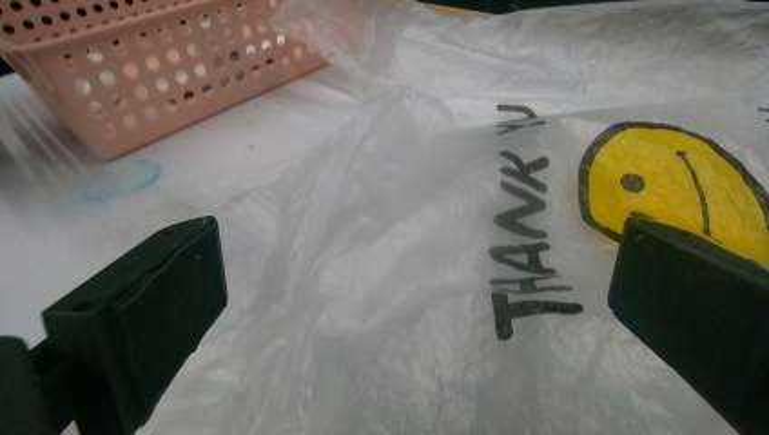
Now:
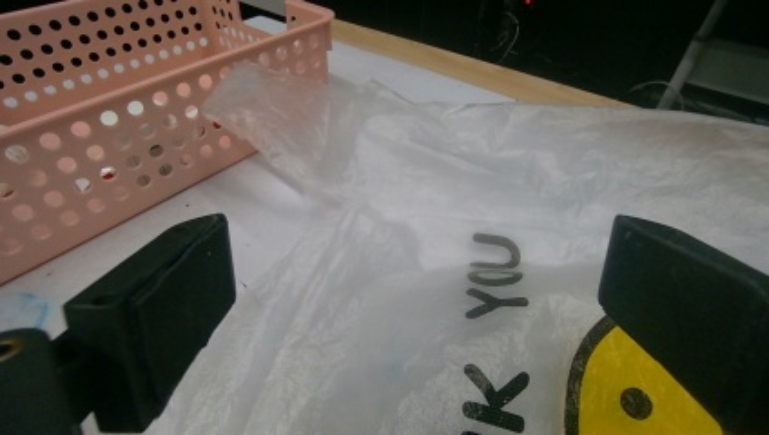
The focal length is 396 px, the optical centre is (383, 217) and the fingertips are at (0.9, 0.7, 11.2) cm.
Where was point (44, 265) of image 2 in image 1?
[149, 145]
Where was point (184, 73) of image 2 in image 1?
out of view
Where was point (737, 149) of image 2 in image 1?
[712, 22]
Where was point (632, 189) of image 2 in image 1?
[628, 68]
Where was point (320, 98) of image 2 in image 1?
[367, 8]
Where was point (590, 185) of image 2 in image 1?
[593, 68]
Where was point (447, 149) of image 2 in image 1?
[471, 48]
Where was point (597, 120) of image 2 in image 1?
[596, 13]
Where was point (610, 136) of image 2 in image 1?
[607, 26]
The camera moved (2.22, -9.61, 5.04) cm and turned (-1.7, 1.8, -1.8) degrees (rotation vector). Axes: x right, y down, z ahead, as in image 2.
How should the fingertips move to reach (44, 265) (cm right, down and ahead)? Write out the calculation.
Match in image 1: (149, 145)
Lens distortion: small
Without the rotation = (149, 145) rotated by (1.7, -1.8, 1.8) degrees = (133, 124)
Parallax in y = 124 − 265 = -141 px
Pixels from centre = 124 − 217 = -93 px
Depth = (focal length × move down − pixels from centre × move ahead) ÷ parallax = (396 × (-9.61) − (-93) × 5.04) ÷ (-141) = (-3805.56 − (-468.72)) ÷ (-141) = -3336.84 ÷ (-141) = 23.7 cm
Right of the camera ≈ -20.6 cm
Down from the camera ≈ 2.9 cm
From the fingertips = (right, down, depth) − fingertips = (-20.6, 2.9, 23.7) − (0.9, 0.7, 11.2) = (-21.5, 2.2, 12.5) cm
Between the fingers? no
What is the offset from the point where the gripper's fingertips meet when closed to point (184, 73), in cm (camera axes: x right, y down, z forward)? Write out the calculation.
Match in image 1: out of view, so can't triangulate
Depth by eye ≈ 23.4 cm
Right of the camera ≈ -11.9 cm
Down from the camera ≈ -8.6 cm
From the fingertips = (right, down, depth) − fingertips = (-11.9, -8.6, 23.4) − (0.9, 0.7, 11.2) = (-12.8, -9.3, 12.2) cm
Between the fingers? no
